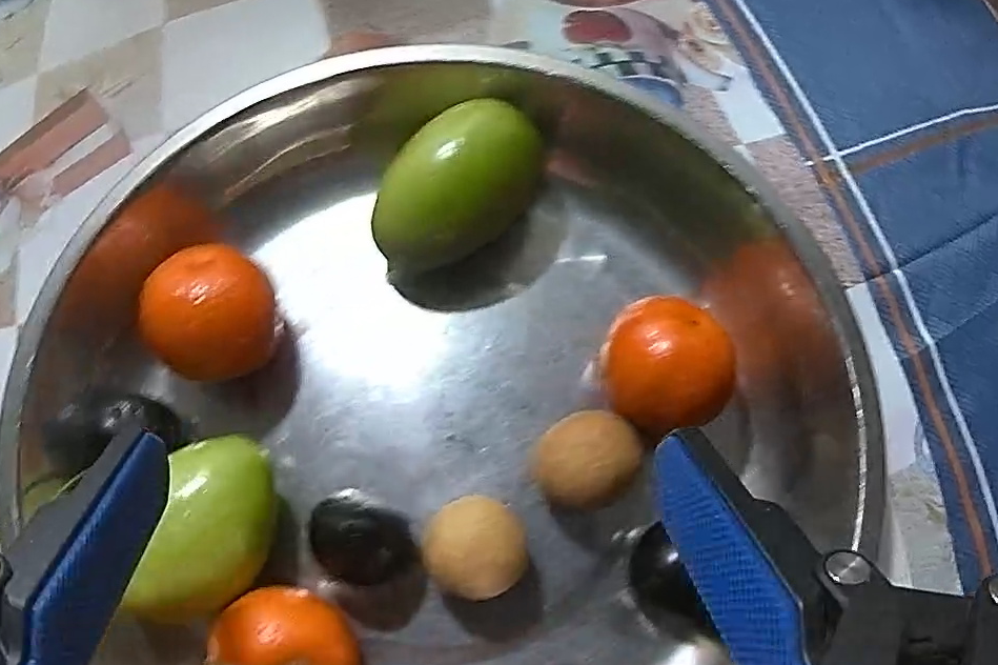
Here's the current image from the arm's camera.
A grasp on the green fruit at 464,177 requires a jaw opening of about 37 millimetres.
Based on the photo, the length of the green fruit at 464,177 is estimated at 55 millimetres.
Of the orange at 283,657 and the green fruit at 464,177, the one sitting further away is the green fruit.
